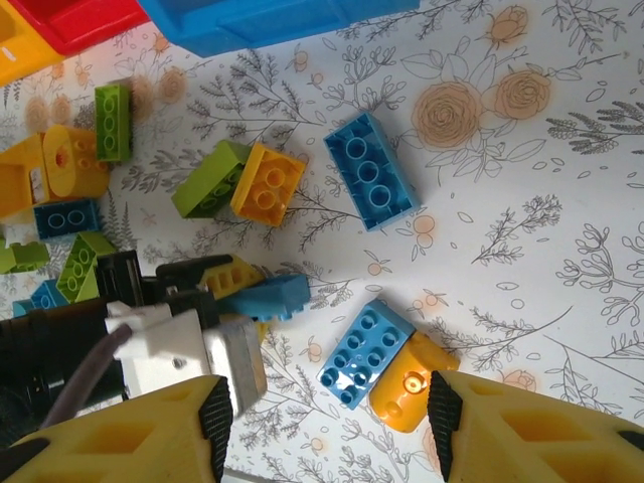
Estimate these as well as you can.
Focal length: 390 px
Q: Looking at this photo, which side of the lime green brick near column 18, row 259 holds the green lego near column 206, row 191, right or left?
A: right
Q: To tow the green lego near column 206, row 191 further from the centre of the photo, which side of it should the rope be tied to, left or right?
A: left
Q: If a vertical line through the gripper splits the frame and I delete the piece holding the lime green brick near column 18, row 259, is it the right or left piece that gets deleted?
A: left
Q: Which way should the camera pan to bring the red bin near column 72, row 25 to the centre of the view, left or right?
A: left
